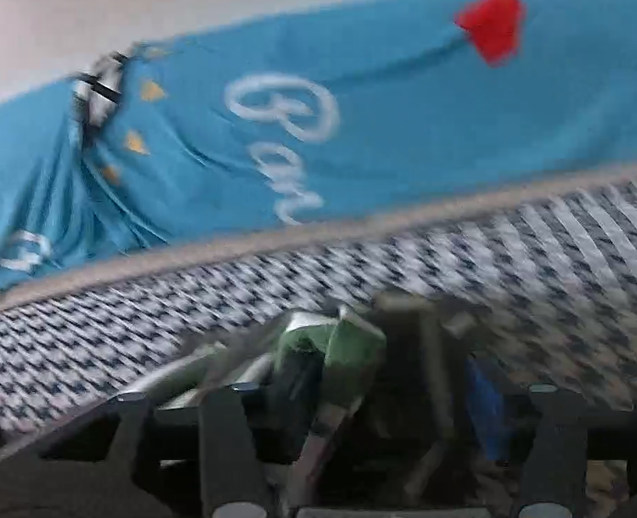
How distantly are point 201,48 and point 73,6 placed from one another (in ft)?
0.58

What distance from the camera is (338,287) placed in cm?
34.2

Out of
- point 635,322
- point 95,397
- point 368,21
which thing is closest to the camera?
point 635,322

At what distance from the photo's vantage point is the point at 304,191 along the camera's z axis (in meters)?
0.41

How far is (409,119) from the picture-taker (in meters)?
0.38

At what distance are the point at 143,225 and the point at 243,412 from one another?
36.6 centimetres

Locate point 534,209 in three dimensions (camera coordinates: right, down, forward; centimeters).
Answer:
(16.2, -3.7, 36.7)

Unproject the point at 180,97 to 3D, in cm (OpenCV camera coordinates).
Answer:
(-11.3, -12.7, 39.5)

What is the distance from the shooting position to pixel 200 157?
0.40m

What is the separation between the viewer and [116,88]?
0.40 m

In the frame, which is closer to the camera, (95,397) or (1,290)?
(95,397)

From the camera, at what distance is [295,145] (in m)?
0.40

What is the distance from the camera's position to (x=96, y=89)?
0.40 metres

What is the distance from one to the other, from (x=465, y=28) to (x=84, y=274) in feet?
1.24

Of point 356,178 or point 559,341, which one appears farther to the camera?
point 356,178

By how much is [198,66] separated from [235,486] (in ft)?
1.26

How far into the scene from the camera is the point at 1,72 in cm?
47.0

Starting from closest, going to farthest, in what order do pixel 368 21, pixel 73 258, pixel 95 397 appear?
1. pixel 95 397
2. pixel 368 21
3. pixel 73 258

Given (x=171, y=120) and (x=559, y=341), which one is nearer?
(x=559, y=341)

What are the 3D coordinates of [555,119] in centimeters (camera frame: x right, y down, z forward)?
(18.5, -11.1, 37.1)

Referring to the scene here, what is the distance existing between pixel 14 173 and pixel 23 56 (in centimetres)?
14.1

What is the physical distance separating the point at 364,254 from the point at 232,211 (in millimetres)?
117

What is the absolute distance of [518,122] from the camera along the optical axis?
0.37 meters
